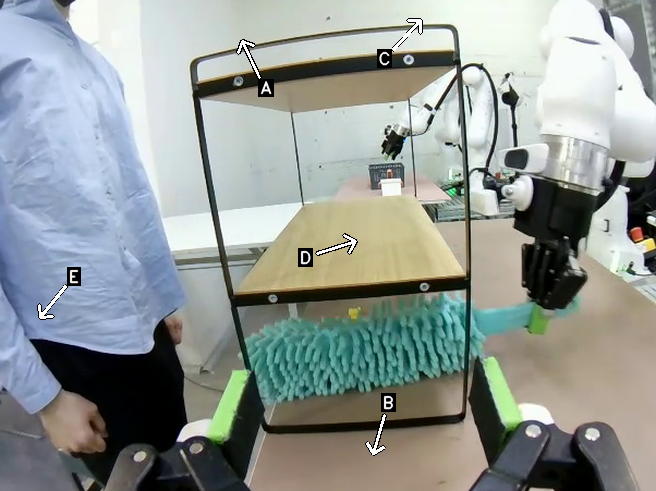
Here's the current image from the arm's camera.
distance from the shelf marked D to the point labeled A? approx. 331.4 centimetres
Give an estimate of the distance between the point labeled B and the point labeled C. approx. 355.8 centimetres
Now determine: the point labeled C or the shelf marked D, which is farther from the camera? the point labeled C
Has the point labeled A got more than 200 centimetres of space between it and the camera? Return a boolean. true
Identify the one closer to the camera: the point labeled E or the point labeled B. the point labeled B
